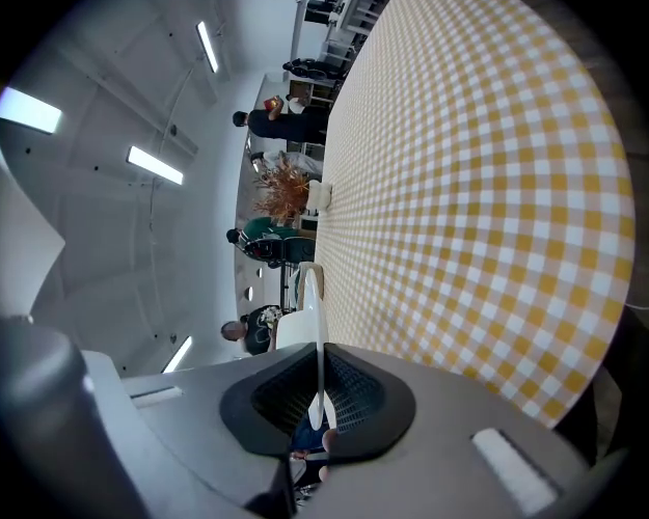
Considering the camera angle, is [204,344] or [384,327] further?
[204,344]

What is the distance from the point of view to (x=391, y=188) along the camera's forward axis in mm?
204

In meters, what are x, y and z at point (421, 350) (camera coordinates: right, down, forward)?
(0.100, 0.093, 0.133)

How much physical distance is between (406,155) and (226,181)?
157.76 inches

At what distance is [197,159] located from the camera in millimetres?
2653

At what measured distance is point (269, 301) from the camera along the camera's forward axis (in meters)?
5.199

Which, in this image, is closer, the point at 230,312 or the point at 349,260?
the point at 349,260

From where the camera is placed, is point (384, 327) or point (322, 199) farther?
point (322, 199)

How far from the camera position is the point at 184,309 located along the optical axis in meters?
2.876

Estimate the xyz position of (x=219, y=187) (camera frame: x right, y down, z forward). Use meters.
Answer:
(-2.350, -1.638, 2.975)

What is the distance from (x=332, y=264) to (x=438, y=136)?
385 mm

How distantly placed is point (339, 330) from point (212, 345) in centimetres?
475.3

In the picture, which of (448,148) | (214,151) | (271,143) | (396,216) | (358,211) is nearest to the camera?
(448,148)

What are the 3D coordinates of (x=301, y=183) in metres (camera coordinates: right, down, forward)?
(-0.074, -0.249, 0.481)

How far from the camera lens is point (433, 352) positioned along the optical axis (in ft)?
0.385

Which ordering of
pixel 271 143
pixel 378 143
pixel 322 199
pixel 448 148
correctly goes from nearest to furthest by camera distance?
pixel 448 148 → pixel 378 143 → pixel 322 199 → pixel 271 143

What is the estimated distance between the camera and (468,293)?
9.5cm

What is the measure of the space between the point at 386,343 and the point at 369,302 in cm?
7.3

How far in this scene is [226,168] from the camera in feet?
9.678

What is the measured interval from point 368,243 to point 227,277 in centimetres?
392.1

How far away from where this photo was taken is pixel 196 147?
2.577 metres

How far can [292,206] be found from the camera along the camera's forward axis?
19.95 inches

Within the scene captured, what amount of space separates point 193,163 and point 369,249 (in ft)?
14.546
